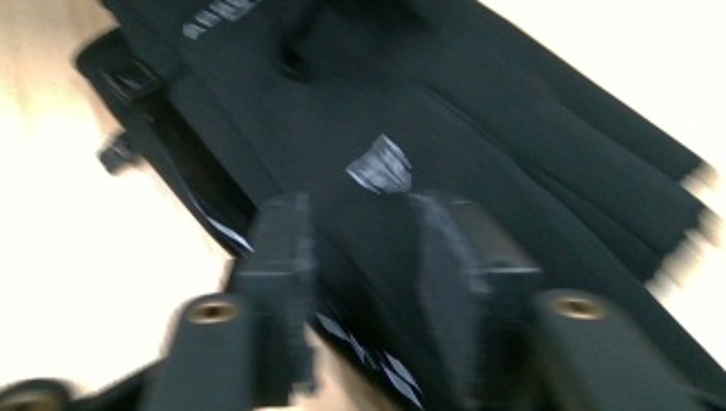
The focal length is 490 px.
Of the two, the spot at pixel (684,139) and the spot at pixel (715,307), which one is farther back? The spot at pixel (684,139)
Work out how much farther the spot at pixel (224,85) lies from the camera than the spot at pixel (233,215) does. 2.2 centimetres
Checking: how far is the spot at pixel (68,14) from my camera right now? 19.0 centimetres
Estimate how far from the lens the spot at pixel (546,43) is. 18.5 centimetres
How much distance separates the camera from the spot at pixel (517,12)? 19.3 centimetres
